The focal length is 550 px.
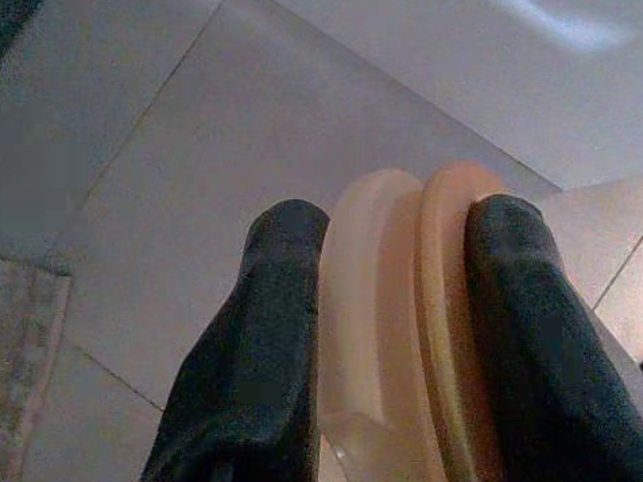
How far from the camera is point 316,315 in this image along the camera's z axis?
0.07m

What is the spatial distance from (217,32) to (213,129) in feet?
0.39

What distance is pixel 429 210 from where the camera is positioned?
0.09 meters

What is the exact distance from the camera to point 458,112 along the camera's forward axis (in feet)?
1.94

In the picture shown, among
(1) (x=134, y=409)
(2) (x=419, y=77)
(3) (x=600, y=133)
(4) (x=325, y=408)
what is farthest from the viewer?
(1) (x=134, y=409)

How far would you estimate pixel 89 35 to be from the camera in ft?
2.21

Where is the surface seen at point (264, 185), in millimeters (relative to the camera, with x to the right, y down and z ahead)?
(-66, -67, 654)

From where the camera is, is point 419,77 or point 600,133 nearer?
point 600,133

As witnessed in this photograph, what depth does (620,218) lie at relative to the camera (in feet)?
2.05

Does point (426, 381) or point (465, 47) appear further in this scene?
point (465, 47)

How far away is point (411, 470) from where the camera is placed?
66 mm

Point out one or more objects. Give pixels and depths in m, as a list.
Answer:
- orange round dish [436, 333]: 0.072 m

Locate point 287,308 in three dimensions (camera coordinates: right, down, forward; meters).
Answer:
(-0.004, 0.008, 0.068)

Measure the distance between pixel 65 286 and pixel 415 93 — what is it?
467 mm

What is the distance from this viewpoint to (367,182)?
101mm

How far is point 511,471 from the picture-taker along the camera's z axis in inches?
2.52

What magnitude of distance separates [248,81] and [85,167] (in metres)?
0.22
